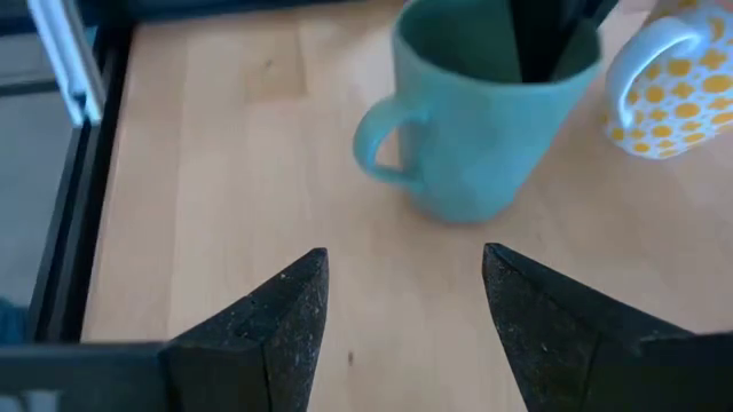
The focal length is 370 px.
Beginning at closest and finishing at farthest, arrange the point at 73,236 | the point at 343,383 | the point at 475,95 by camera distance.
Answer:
the point at 475,95, the point at 343,383, the point at 73,236

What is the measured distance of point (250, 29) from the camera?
0.317 metres

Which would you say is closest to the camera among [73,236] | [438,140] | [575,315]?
[575,315]

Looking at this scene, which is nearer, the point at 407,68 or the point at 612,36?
the point at 407,68

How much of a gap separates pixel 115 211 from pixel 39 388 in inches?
9.42

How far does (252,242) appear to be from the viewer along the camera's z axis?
22.7 centimetres

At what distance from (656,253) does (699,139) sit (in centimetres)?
7.8

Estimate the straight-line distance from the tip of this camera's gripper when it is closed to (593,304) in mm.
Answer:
52

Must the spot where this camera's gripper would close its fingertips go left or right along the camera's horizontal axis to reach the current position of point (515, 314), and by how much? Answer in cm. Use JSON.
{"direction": "right", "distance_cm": 2.5}

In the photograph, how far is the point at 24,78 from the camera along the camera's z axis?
28.5 cm

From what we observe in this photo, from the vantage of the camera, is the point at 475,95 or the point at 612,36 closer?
the point at 475,95

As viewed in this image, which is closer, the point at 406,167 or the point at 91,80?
the point at 406,167

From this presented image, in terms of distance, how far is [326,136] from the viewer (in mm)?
264

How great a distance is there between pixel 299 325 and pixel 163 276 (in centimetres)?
17.7

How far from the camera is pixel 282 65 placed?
0.973ft

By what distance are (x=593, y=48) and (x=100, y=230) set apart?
0.286 m

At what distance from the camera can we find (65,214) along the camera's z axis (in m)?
0.231

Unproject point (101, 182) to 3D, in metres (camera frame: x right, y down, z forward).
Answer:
(-0.176, -0.016, 0.246)

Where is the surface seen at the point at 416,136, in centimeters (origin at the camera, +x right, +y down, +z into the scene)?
(2.5, -3.3, 17.8)

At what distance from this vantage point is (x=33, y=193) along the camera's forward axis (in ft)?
0.795

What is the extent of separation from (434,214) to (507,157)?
6.8cm

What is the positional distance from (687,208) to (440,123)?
19.7cm

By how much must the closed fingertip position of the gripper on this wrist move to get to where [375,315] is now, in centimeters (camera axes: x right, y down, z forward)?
(-0.5, 4.2, 9.7)

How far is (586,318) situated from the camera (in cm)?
6.4

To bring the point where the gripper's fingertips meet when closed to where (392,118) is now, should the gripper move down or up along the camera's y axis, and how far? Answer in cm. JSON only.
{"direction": "up", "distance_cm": 5.7}

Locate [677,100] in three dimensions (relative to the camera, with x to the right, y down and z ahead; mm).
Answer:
(178, -61, 209)

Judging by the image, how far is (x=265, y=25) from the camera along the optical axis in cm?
31.9
